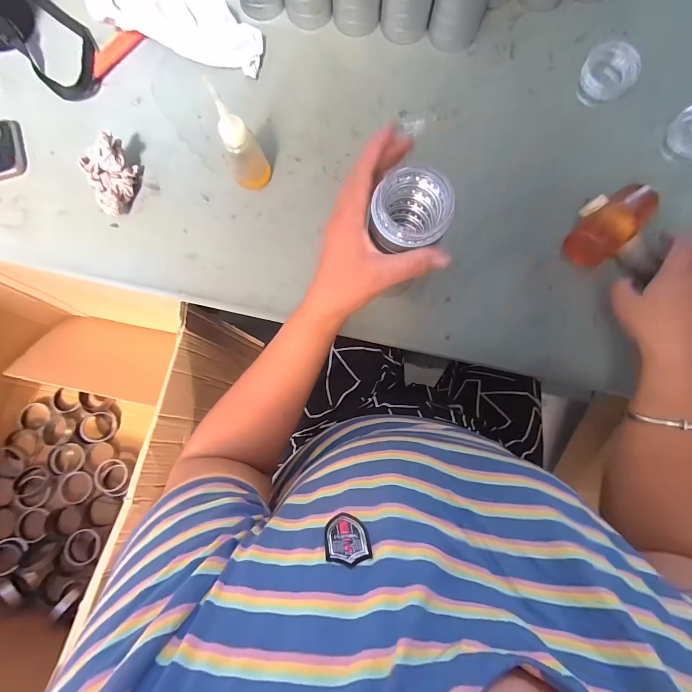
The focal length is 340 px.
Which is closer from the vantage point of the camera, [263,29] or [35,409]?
[263,29]

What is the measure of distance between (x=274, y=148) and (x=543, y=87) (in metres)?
0.381

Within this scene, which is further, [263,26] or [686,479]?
[263,26]

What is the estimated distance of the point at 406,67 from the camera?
488mm

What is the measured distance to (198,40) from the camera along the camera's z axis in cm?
47.5

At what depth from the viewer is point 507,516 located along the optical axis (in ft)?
0.841

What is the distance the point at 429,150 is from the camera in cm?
46.5

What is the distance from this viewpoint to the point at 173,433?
0.516 meters

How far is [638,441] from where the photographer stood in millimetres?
361

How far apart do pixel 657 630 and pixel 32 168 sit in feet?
2.623

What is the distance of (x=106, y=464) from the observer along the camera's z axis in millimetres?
812

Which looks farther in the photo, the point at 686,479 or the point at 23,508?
the point at 23,508

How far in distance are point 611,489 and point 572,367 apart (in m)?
0.147

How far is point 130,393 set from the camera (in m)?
1.068

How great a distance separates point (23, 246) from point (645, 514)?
2.885ft

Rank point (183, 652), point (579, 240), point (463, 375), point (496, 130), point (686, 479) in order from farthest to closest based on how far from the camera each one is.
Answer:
point (463, 375) > point (496, 130) > point (579, 240) > point (686, 479) > point (183, 652)

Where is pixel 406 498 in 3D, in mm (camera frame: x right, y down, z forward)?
(46, 116, 256)

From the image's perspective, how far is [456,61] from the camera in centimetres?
48.1

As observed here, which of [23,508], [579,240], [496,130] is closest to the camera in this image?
[579,240]

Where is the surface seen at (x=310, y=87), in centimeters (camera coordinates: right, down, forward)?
(-5.1, -37.6, 49.0)

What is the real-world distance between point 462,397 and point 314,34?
0.603m

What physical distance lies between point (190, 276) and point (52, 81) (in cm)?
35.3

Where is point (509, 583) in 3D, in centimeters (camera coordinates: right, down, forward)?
(10.9, 15.8, 22.5)
